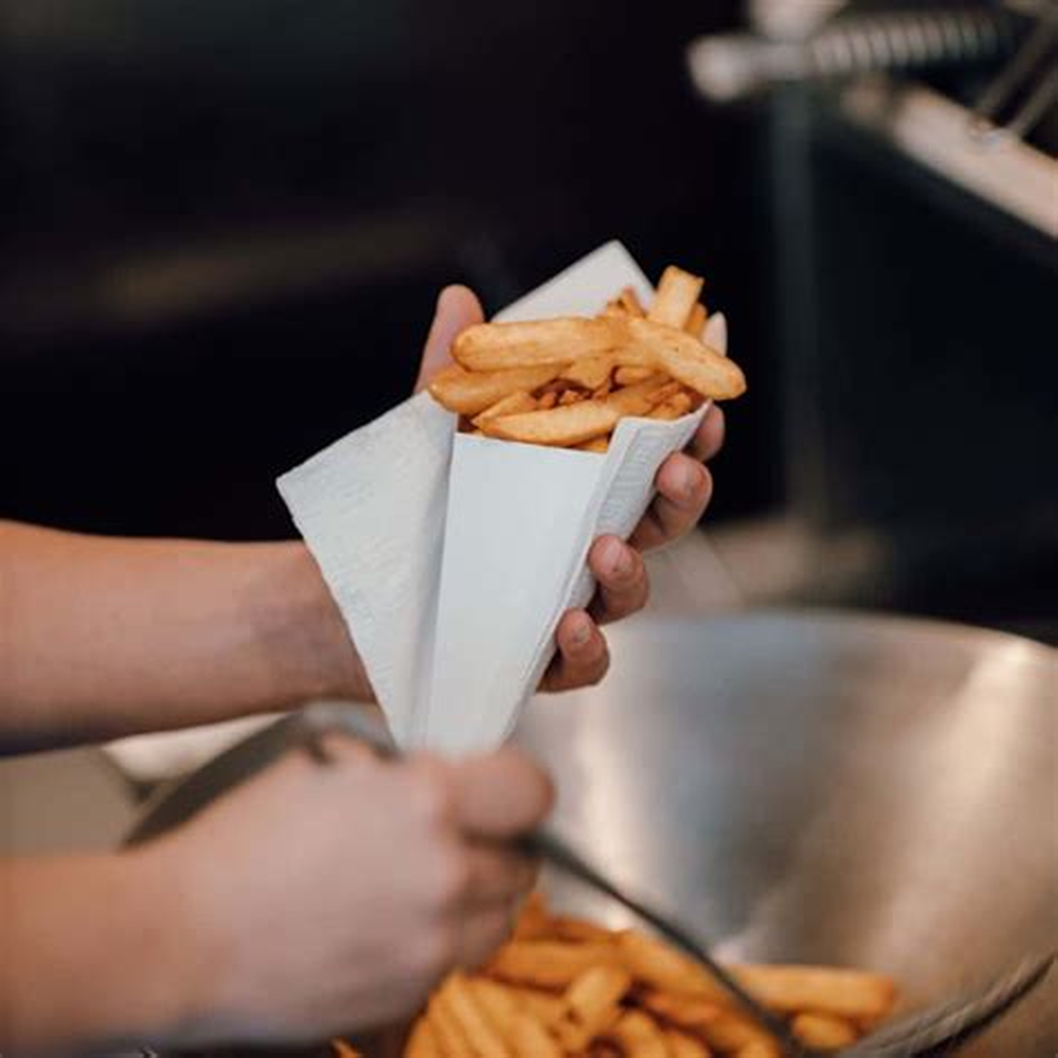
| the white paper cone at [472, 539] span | 190 mm |
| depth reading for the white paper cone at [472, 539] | 1003 mm |
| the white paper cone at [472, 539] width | 112 mm |
